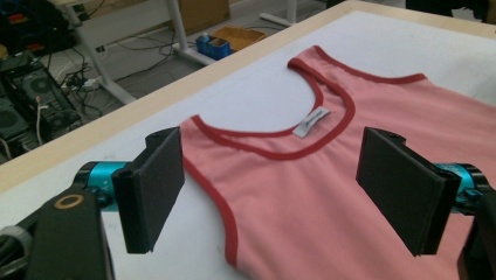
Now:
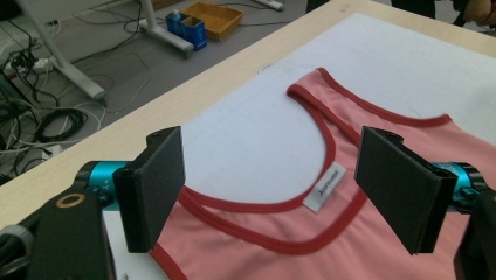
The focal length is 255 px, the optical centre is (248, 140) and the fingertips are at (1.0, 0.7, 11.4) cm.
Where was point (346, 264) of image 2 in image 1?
[322, 167]
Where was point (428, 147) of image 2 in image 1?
[403, 97]
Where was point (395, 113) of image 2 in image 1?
[378, 75]
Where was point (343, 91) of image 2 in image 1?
[334, 62]
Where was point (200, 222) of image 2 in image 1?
[212, 141]
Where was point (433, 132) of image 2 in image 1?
[409, 87]
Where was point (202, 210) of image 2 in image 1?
[214, 133]
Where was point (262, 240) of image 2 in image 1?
[258, 151]
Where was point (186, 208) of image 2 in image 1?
[202, 131]
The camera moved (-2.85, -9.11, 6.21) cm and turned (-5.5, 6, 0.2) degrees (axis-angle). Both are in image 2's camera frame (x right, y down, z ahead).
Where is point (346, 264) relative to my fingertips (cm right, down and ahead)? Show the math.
Match in image 1: (322, 167)
Lens distortion: small
With the camera's turn undone = (322, 167) rotated by (5.5, -6, -0.2) degrees = (294, 142)
Parallax in y = 142 - 264 = -122 px
Pixels from centre = 142 - 140 = 2 px
Depth = (focal length * move down - pixels from centre * move ahead) / parallax = (255 * (-9.11) - 2 * 6.21) / (-122) = (-2323.05 - 12.42) / (-122) = -2335.47 / (-122) = 19.1 cm
Right of the camera ~ 7.5 cm
Down from the camera ~ 9.4 cm
From the fingertips = (right, down, depth) - fingertips = (7.5, 9.4, 19.1) - (1.0, 0.7, 11.4) = (6.5, 8.7, 7.7) cm
Would closing now pinch that exact spot? no
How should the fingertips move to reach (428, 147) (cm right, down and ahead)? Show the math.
Match in image 1: (403, 97)
Lens distortion: small
With the camera's turn undone = (403, 97) rotated by (5.5, -6, -0.2) degrees = (371, 74)
Parallax in y = 74 - 147 = -73 px
Pixels from centre = 74 - 140 = -66 px
Depth = (focal length * move down - pixels from centre * move ahead) / parallax = (255 * (-9.11) - (-66) * 6.21) / (-73) = (-2323.05 - (-409.86)) / (-73) = -1913.19 / (-73) = 26.2 cm
Right of the camera ~ 18.8 cm
Down from the camera ~ 0.8 cm
From the fingertips = (right, down, depth) - fingertips = (18.8, 0.8, 26.2) - (1.0, 0.7, 11.4) = (17.8, 0.1, 14.8) cm
Would closing now pinch that exact spot? no
